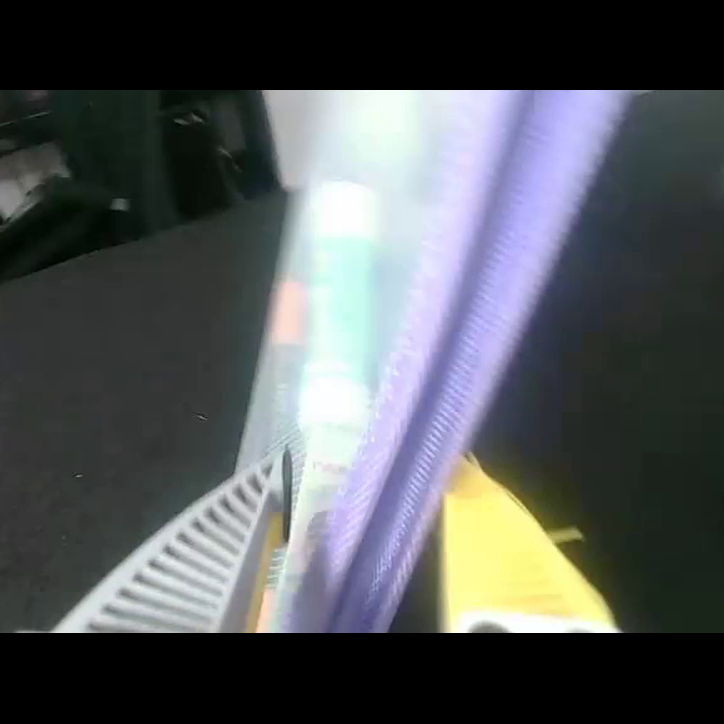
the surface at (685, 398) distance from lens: 29.4 cm
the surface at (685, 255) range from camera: 37.3 cm
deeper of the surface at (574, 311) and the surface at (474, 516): The surface at (574, 311)
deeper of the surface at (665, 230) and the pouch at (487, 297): The surface at (665, 230)
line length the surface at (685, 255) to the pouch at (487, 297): 33.3 cm
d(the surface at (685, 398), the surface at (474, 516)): 24.1 cm
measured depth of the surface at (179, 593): 8.2 cm
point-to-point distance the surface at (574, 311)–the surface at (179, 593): 31.4 cm
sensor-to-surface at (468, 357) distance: 10.5 cm
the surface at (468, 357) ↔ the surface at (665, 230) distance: 35.5 cm
